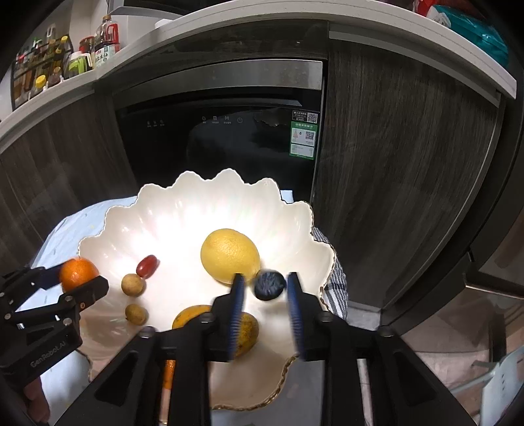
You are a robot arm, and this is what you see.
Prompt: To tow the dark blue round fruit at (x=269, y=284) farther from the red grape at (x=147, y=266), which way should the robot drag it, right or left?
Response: right

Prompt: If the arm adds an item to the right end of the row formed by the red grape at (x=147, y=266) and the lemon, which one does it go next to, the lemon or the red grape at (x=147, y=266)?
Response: the lemon

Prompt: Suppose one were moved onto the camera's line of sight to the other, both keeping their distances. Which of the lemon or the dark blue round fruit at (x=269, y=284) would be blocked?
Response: the lemon

